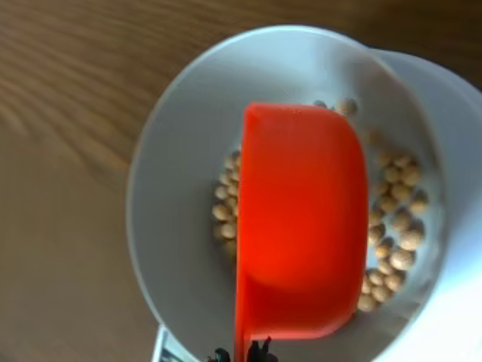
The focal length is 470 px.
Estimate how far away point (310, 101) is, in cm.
18.2
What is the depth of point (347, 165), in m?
0.10
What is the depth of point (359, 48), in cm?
12.9
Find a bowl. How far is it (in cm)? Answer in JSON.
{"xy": [287, 63], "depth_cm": 16.0}
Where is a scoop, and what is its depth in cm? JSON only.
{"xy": [304, 216], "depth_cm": 9.1}
